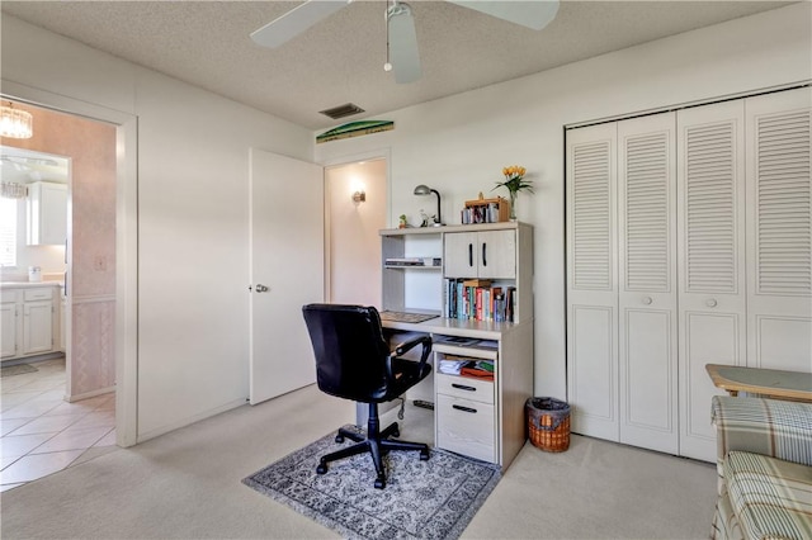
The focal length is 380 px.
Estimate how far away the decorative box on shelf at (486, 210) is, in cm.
265.8
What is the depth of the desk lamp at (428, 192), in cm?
299.8
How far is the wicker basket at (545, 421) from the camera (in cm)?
233.6
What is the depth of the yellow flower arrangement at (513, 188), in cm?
262.9
